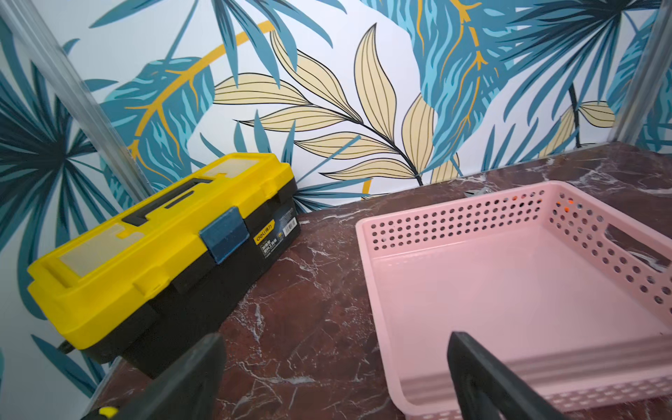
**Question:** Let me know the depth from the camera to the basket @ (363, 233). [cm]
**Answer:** 36.9 cm.

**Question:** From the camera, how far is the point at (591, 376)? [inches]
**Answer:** 9.7 in.

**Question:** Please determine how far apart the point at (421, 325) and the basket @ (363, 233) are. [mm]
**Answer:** 143 mm.

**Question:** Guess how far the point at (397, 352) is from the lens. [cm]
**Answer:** 30.0 cm.

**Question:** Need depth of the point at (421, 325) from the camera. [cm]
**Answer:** 32.1 cm.

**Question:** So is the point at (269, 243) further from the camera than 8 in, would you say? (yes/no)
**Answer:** Yes.

